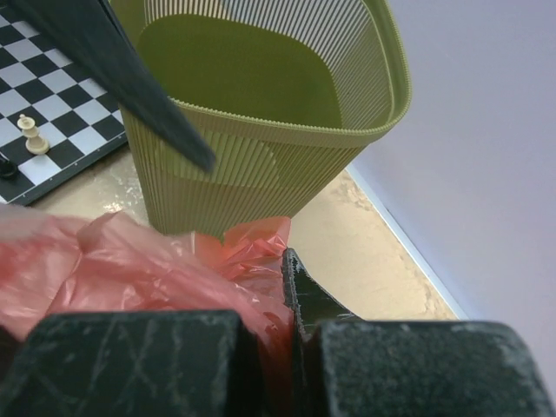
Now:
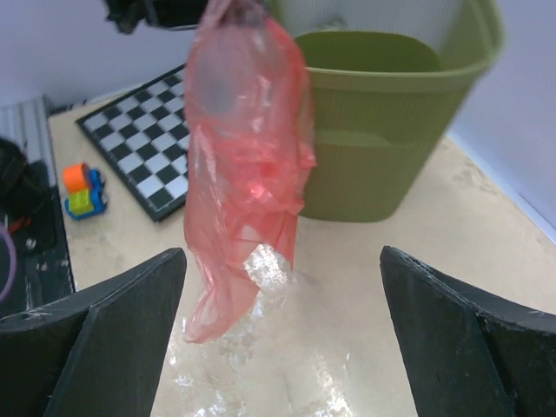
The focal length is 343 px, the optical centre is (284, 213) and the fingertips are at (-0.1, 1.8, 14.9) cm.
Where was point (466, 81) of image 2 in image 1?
[367, 141]
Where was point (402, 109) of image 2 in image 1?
[297, 158]
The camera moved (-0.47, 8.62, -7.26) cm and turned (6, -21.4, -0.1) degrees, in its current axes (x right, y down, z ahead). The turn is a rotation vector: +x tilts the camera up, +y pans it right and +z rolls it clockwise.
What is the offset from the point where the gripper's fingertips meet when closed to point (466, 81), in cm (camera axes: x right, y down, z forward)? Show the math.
Match in image 1: (367, 141)
Lens distortion: small
With the camera's turn undone = (367, 141) rotated by (-6, 21.4, 0.1) degrees = (521, 169)
Shift in y = 169 − 81 = 88 px
Pixels from centre = 169 − 213 = -44 px
Depth = (focal length × move down − pixels from centre × move ahead) / shift = (343 × 8.62 − (-44) × (-7.26)) / 88 = (2956.66 − 319.44) / 88 = 2637.22 / 88 = 30.0 cm
Right of the camera ≈ 16.1 cm
Down from the camera ≈ -11.8 cm
From the fingertips = (right, down, depth) − fingertips = (16.1, -11.8, 30.0) − (-0.1, 1.8, 14.9) = (16.2, -13.6, 15.1) cm
Between the fingers? no
